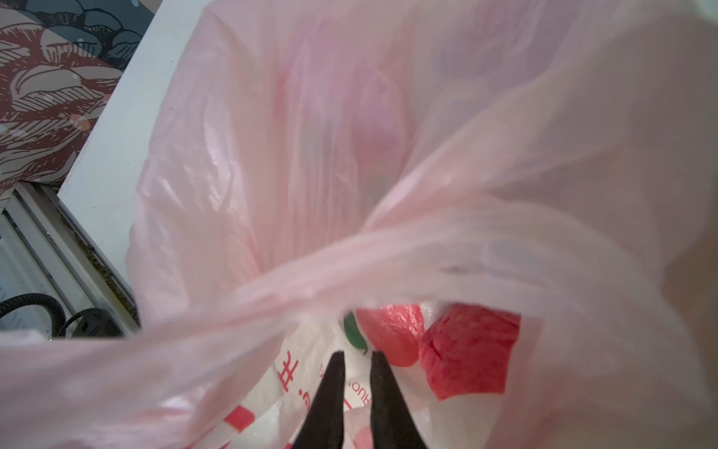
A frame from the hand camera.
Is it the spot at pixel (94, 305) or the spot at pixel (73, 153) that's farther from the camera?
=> The spot at pixel (73, 153).
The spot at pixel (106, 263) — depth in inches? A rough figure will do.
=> 11 inches.
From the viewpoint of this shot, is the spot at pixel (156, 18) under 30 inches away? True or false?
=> True.
